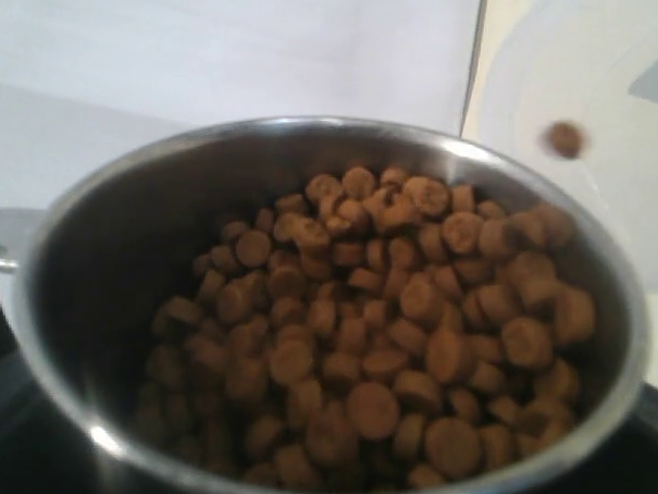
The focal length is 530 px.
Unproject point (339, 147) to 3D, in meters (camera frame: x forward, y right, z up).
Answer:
(0.118, 0.002, 0.022)

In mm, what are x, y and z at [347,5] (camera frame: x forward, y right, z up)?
(330, 12, 151)

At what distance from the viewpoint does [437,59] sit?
37.0 centimetres

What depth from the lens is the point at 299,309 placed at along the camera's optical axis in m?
0.102

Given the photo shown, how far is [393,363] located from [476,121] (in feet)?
1.065

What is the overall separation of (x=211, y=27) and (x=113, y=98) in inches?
2.62

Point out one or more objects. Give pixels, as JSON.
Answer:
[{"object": "kibble", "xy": [382, 331]}]

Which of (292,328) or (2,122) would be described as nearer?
(292,328)

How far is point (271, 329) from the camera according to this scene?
9.8 cm

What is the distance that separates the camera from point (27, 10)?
24.8 centimetres

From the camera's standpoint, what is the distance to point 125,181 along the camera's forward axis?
0.330ft

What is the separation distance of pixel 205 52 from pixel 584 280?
0.836 feet

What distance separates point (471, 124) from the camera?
1.253 feet

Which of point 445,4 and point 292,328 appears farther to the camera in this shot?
point 445,4

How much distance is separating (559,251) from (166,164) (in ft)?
0.251

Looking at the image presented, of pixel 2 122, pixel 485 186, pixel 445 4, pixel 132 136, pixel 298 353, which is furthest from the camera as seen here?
pixel 445 4

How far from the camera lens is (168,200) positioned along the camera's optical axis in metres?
0.110

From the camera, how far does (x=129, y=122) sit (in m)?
0.280
